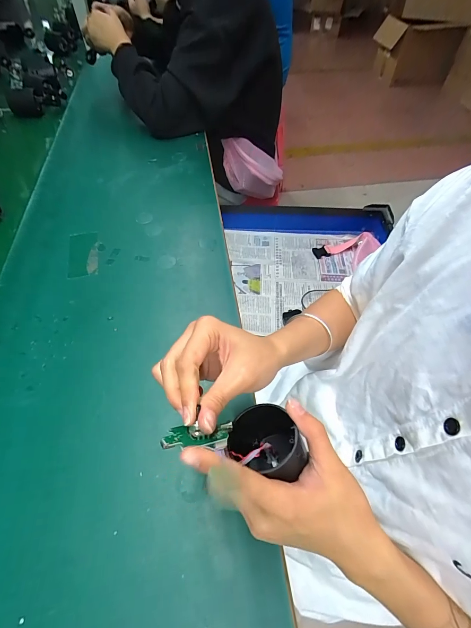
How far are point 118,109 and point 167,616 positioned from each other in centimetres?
92.4

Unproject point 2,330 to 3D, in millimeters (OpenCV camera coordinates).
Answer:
(-313, 22, 403)

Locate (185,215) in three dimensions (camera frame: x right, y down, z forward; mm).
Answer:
(-91, -179, 543)

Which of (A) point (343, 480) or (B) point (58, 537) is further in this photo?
(B) point (58, 537)

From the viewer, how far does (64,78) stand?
0.926 meters

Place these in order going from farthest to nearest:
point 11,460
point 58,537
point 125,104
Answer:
point 125,104
point 11,460
point 58,537

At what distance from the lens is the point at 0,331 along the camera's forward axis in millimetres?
403

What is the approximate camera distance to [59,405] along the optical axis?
0.339m

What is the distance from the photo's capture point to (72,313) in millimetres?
417

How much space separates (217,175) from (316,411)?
778 mm

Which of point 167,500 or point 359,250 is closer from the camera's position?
point 167,500

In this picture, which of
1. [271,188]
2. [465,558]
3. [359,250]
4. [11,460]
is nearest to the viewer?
[465,558]

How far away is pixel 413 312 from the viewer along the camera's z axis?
25.7 cm

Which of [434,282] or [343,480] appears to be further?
[434,282]

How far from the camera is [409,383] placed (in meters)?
0.255

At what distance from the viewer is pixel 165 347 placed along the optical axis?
1.260 ft

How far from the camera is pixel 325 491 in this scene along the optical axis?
205 millimetres

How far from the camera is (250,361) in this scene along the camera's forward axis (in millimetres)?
239

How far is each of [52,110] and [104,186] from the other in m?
0.467

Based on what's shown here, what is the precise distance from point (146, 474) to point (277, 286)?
0.580m

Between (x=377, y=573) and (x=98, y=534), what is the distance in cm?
23.5

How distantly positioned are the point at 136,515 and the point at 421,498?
24.8 cm

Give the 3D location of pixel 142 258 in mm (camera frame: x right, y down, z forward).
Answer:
(-149, -90, 480)
